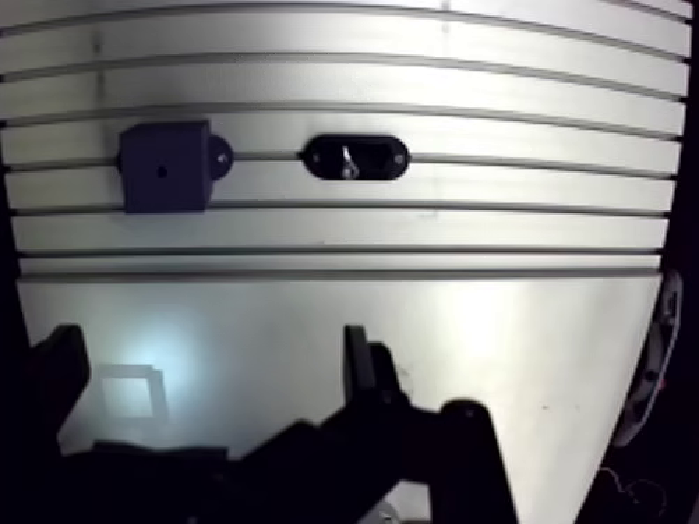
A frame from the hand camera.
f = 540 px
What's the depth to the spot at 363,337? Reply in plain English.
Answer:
From the viewpoint of this photo, the spot at 363,337 is 154 mm away.
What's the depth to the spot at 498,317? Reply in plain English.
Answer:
From the viewpoint of this photo, the spot at 498,317 is 610 mm away.
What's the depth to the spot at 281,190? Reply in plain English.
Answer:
From the viewpoint of this photo, the spot at 281,190 is 536 mm away.
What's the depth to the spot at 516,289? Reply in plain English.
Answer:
From the viewpoint of this photo, the spot at 516,289 is 599 mm away.
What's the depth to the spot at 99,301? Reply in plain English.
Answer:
From the viewpoint of this photo, the spot at 99,301 is 541 mm away.
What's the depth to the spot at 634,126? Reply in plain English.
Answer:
From the viewpoint of this photo, the spot at 634,126 is 555 mm away.
